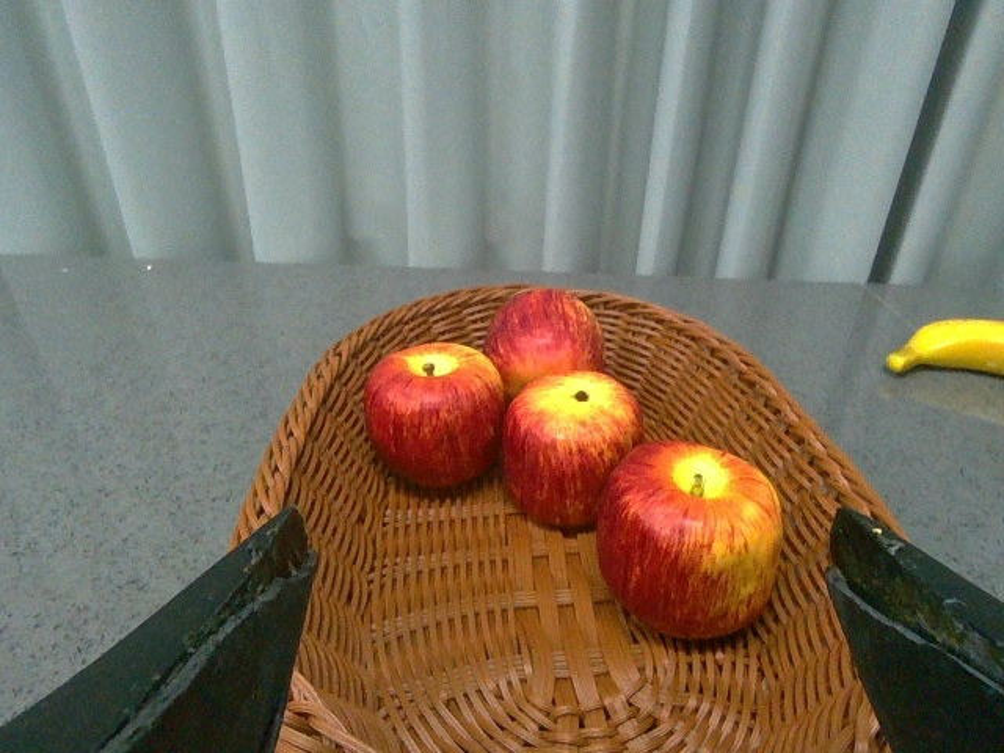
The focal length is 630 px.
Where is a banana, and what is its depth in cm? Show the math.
Location: (949, 344)
Edges: (945, 366), (946, 320)
Size in the image = sqrt((946 - 945)^2 + (366 - 320)^2) = 46 px
Real size ≈ 3.5 cm
Distance = focal length * real size / size in the image = 630 * 3.5 / 46 = 47.9 cm
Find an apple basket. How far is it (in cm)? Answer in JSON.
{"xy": [465, 628], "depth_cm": 24.9}
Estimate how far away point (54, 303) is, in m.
0.554
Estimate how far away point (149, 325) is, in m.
0.517
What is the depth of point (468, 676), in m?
0.231
